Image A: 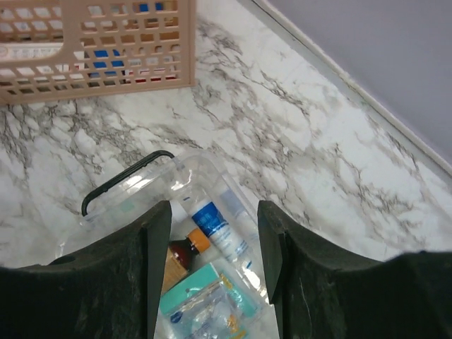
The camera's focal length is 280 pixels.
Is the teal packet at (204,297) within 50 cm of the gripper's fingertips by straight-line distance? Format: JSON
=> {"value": true}
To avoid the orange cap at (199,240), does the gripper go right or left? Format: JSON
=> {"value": "right"}
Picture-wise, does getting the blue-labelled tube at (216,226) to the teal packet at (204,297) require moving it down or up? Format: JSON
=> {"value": "down"}
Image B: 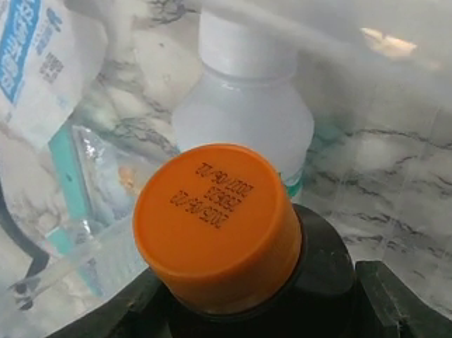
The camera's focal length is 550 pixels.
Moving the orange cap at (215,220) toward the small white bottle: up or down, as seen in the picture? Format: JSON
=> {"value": "up"}
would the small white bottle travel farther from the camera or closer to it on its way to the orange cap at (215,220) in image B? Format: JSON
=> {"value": "closer"}
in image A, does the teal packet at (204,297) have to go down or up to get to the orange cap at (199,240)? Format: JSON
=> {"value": "up"}
